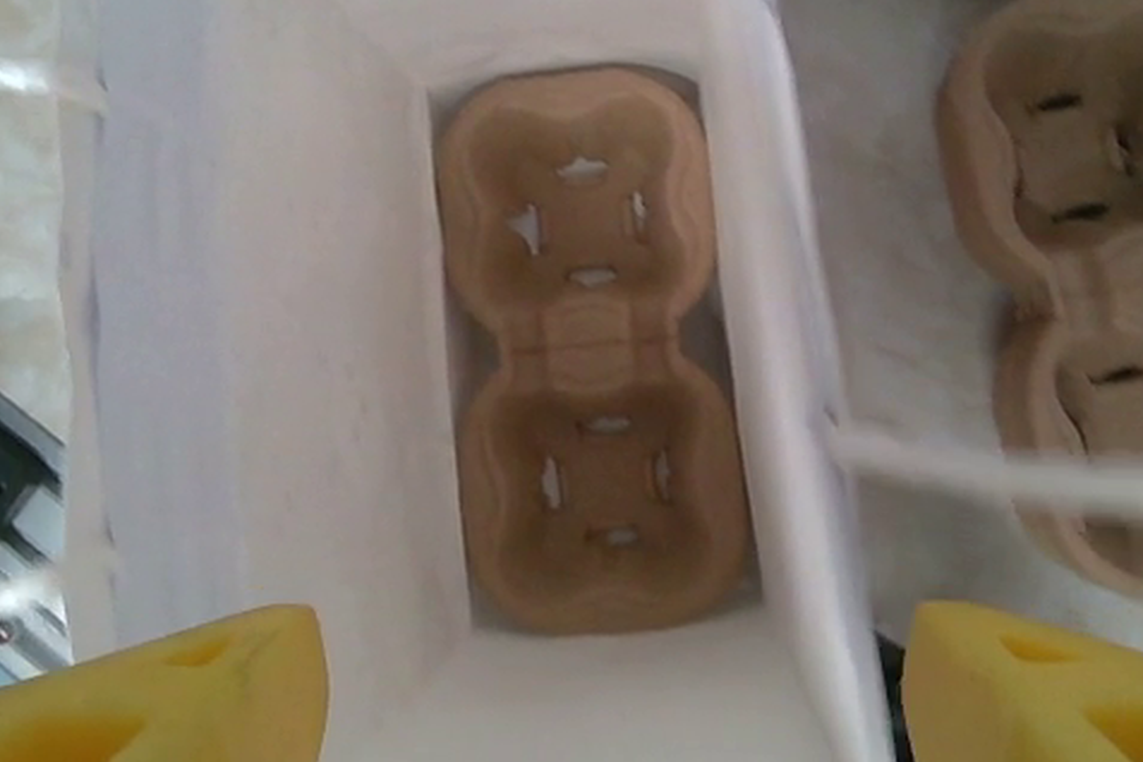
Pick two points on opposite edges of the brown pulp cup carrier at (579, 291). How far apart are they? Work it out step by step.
Physical size ~ 21.1 cm
Opposite edges: (556, 75), (617, 628)
Apparent size = sqrt((617 - 556)**2 + (628 - 75)**2) = 556 px
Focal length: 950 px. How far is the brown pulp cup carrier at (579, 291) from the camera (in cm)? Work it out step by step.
Depth = focal length * physical size / apparent size = 950 * 21.1 / 556 = 36.1 cm
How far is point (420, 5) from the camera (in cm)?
29.6
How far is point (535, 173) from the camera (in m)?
0.40
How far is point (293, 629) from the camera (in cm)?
8.6
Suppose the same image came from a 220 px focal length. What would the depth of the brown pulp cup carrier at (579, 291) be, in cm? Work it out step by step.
Depth = focal length * physical size / apparent size = 220 * 21.1 / 556 = 8.3 cm
